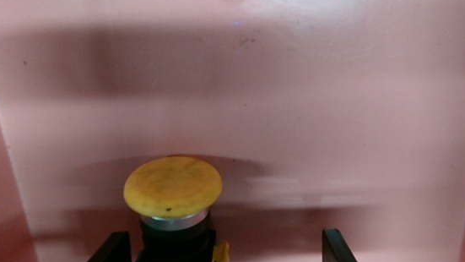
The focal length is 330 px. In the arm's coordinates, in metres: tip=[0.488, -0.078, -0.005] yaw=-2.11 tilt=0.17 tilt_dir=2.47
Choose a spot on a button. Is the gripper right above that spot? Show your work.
Button: pixel (174, 230)
Going straight down, the gripper lands at: (226, 237)
Offset right in the picture ≈ -0.018 m
Offset up in the picture ≈ 0.023 m
Picture right, in the arm's axes = (cos(yaw), sin(yaw)) = (cos(-2.11), sin(-2.11)) = (-0.513, -0.858)
Picture up, in the arm's axes = (-sin(yaw), cos(yaw)) = (0.858, -0.513)
Move = offset right × picture right + offset up × picture up = -0.018 × (-0.513, -0.858) + 0.023 × (0.858, -0.513) = (0.029, 0.004) m
New position = tip + move = (0.488, -0.078) + (0.029, 0.004) = (0.517, -0.074) m
Length of the move = √(0.029² + 0.004²) = 0.029 m
Lined up (within 0.02 m)? 0.029 ≥ 0.02, so no
